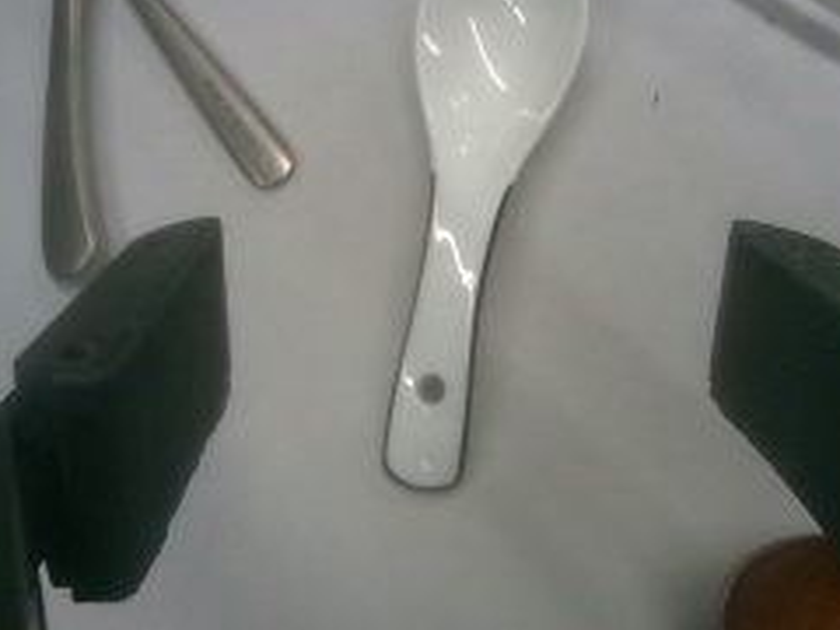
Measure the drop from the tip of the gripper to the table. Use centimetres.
6.4 cm
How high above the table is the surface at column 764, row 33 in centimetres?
0.0 cm
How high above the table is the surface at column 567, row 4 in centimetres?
1.6 cm
